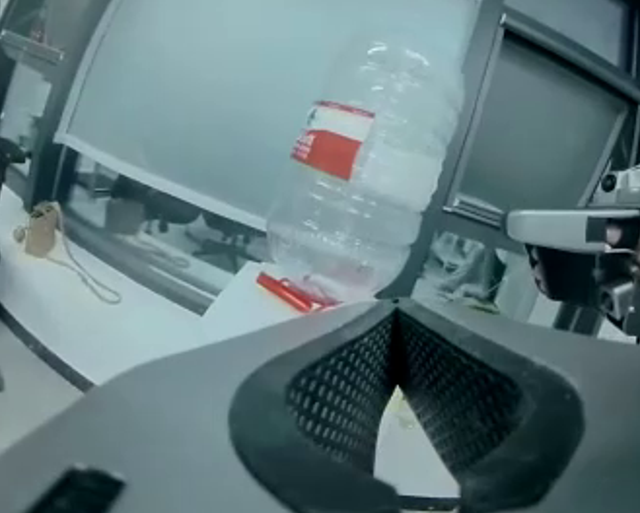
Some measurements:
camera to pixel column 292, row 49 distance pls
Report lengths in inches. I'd estimate 35.9 inches.
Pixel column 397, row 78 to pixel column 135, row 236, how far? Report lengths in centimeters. It's about 132.3 centimeters.
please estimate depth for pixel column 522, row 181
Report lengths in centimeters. Depth: 99.6 centimeters.
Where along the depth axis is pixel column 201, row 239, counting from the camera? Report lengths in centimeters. I'd say 122.0 centimeters.
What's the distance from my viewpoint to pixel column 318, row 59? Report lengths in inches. 35.8 inches, roughly.
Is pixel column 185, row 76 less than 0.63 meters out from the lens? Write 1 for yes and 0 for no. 0
